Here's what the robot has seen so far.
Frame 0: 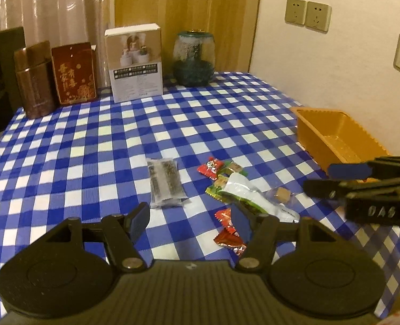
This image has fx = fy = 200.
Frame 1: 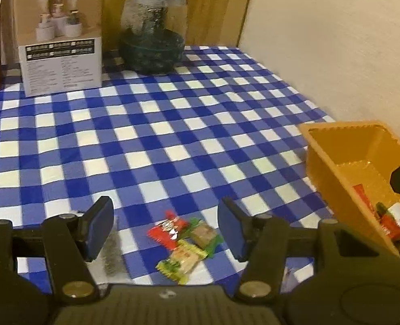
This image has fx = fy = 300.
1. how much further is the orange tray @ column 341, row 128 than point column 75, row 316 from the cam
36.4 cm more distance.
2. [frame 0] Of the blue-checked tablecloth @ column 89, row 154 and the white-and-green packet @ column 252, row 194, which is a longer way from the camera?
That would be the blue-checked tablecloth.
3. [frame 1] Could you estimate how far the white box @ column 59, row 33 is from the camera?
The depth is 38.2 cm.
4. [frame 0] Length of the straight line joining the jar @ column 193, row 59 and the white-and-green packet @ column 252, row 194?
Around 41.9 cm.
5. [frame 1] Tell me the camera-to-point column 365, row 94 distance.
That's 49.1 cm.
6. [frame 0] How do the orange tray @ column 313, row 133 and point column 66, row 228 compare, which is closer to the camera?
Point column 66, row 228, it seems.
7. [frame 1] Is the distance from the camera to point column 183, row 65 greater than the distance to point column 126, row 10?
yes
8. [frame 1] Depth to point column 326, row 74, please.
55.6 cm, roughly.
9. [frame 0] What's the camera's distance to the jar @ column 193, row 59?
About 49.8 cm from the camera.
